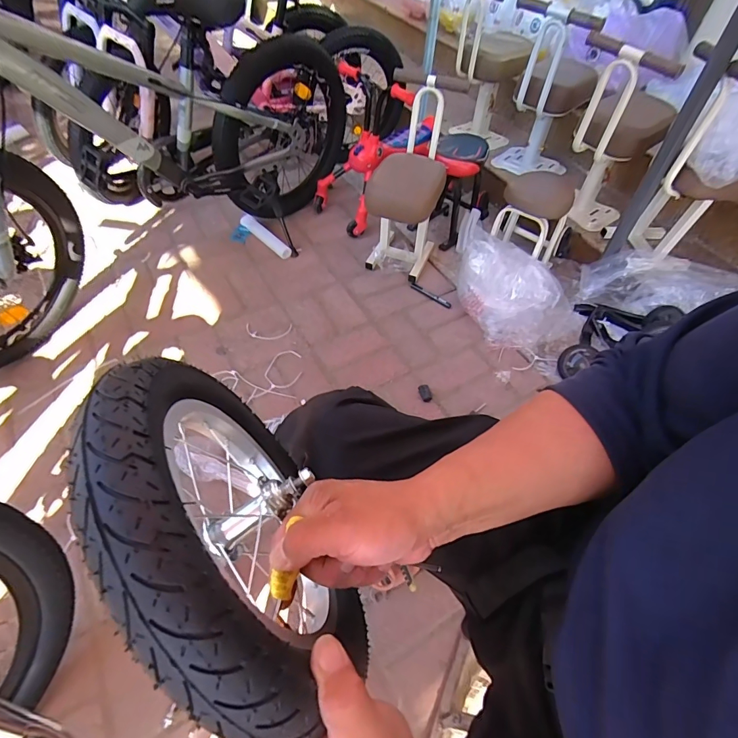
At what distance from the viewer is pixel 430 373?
106.2 cm

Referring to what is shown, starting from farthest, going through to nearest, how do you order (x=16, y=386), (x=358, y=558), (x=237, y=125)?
1. (x=237, y=125)
2. (x=16, y=386)
3. (x=358, y=558)

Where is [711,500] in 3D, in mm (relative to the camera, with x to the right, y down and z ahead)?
(183, 70, 217)

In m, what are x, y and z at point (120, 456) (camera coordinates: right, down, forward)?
(-0.127, 0.044, 0.208)

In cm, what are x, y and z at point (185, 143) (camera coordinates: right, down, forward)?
(-46.3, -56.9, 102.7)

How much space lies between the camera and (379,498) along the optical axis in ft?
0.967

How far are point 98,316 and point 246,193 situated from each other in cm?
53.9

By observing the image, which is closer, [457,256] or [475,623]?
[475,623]

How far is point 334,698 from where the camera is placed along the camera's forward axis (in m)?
0.214

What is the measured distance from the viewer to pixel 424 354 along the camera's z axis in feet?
3.609

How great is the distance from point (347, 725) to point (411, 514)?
12.2 cm

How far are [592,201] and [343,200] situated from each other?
868 millimetres

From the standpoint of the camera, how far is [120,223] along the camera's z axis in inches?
53.85

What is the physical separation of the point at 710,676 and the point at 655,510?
0.081m

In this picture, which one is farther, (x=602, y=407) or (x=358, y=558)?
(x=602, y=407)

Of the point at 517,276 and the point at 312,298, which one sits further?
the point at 312,298

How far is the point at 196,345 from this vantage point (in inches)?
42.37

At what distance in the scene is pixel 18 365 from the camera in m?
1.015

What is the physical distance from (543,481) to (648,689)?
0.426ft

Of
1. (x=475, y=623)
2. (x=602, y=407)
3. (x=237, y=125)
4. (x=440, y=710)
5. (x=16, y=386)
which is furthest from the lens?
(x=237, y=125)

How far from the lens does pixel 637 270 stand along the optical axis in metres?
1.108

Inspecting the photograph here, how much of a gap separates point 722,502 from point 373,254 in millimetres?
1139

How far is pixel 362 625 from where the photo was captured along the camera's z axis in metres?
0.346
